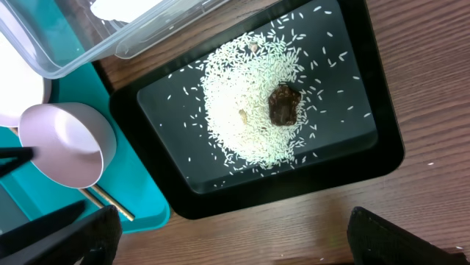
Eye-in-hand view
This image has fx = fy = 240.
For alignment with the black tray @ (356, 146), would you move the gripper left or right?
Going by the photo, right.
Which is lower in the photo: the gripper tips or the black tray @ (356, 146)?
The gripper tips are lower in the photo.
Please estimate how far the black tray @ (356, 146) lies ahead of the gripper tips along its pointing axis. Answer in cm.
Around 16.5 centimetres to go.
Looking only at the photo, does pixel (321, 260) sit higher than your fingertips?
No.
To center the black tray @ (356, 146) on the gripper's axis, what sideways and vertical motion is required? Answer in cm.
It's 13.8 centimetres to the right and 5.5 centimetres down in the gripper's frame.
